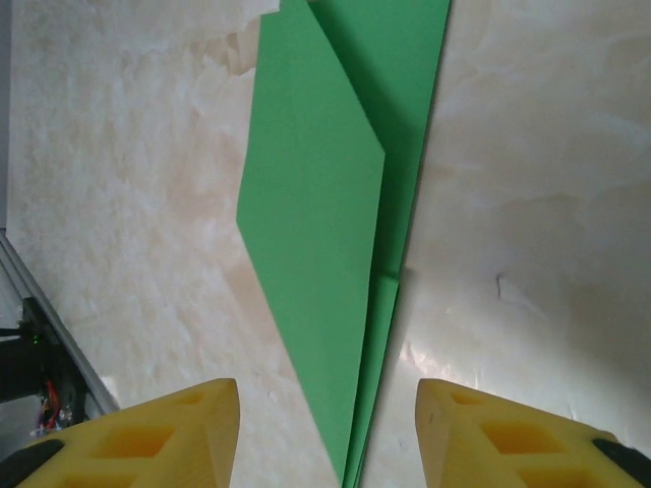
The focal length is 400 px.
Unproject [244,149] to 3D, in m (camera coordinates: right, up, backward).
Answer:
(-0.040, 0.049, -0.198)

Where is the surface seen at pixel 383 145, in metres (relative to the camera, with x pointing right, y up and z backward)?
(0.021, 0.036, -0.142)

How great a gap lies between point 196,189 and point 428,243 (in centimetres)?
14.7

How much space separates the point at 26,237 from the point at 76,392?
0.245 m

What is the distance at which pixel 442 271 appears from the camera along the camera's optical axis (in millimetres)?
131

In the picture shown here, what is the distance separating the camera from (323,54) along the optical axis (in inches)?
6.13

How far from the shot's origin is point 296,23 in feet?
0.544

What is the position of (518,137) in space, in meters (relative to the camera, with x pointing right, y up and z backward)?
(0.055, 0.032, -0.114)

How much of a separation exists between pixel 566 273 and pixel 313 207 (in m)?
0.095

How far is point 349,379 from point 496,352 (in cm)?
6.0

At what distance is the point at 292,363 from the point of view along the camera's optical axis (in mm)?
181

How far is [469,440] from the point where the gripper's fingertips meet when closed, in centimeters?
3.7

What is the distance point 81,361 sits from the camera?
14.89 inches

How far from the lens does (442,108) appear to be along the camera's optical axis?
12.8 centimetres

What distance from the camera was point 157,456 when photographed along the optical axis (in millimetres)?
60

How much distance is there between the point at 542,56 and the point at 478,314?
7.6 cm

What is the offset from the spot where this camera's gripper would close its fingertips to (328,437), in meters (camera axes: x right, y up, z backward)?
(0.000, -0.044, -0.073)

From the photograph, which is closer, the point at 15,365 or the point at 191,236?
the point at 191,236

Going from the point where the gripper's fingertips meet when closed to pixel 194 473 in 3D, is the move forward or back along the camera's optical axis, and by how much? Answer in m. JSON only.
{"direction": "back", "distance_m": 0.028}

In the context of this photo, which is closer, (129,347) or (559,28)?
(559,28)

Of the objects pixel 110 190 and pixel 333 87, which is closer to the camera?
pixel 333 87

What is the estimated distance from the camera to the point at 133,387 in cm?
30.0

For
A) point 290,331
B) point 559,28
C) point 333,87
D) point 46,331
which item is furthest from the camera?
point 46,331

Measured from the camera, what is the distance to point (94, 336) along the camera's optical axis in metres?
0.352

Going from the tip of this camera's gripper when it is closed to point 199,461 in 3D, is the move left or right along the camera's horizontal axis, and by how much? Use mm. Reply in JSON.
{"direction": "left", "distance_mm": 22}

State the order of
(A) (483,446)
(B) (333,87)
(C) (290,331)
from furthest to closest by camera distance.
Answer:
(C) (290,331), (B) (333,87), (A) (483,446)

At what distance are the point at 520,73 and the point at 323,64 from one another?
0.244 feet
